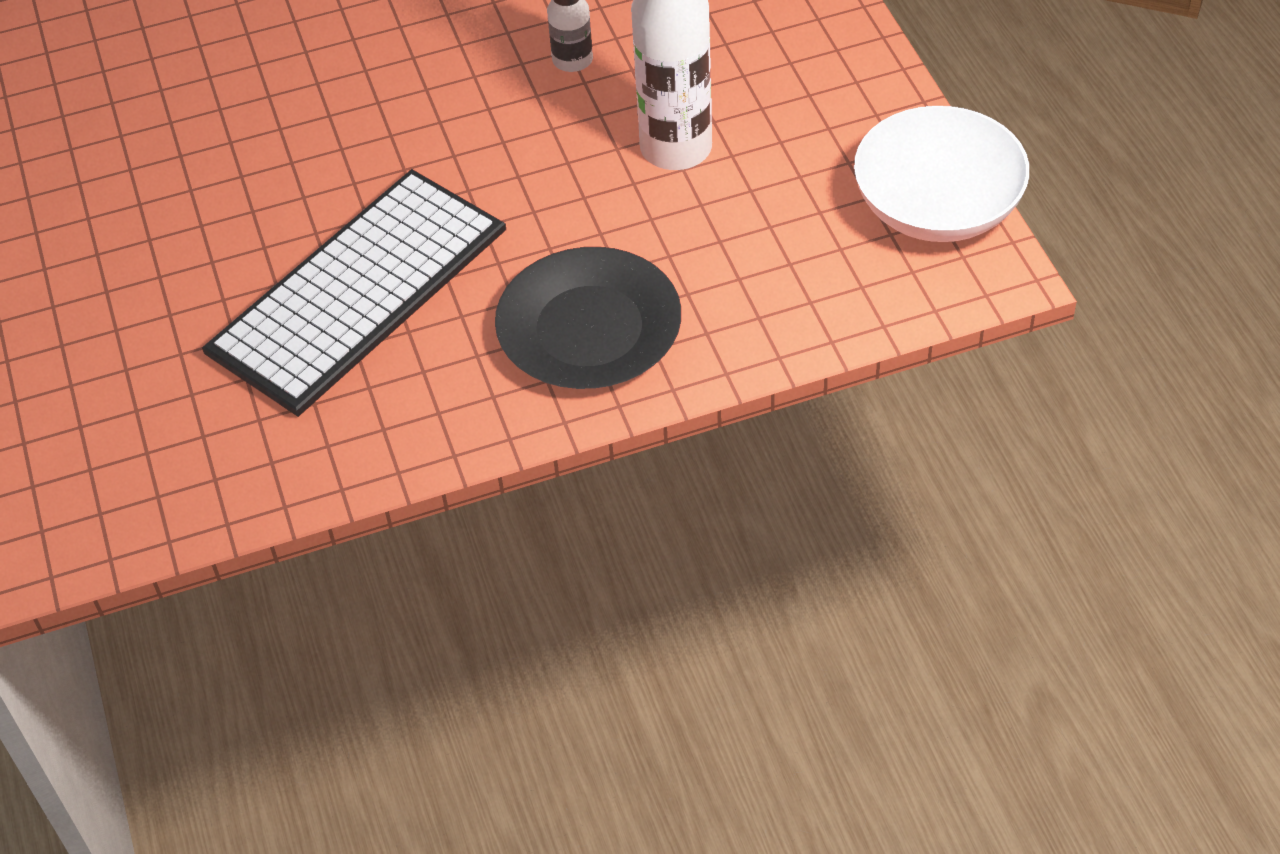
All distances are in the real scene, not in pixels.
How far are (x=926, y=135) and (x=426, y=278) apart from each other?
1.746 feet

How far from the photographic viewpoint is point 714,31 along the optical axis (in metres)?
2.26

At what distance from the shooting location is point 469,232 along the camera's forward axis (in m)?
2.07

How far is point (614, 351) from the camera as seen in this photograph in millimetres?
1982

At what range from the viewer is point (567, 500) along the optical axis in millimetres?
2768

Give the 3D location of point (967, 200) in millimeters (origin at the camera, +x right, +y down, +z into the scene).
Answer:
(331, -229, 2081)

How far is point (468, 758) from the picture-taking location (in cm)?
253.6

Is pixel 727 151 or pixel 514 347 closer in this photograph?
pixel 514 347

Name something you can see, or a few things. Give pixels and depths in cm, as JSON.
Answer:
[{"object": "bowl", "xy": [941, 172], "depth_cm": 210.6}]

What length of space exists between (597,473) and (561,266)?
78.6 centimetres

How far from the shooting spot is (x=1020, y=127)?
3.16 meters

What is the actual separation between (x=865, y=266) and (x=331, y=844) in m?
0.99

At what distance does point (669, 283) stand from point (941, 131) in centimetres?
33.7

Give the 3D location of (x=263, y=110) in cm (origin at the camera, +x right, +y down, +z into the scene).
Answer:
(-40.6, -34.1, 221.5)

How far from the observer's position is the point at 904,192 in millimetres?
2092

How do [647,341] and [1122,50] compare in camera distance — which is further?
[1122,50]

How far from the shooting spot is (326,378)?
6.446ft
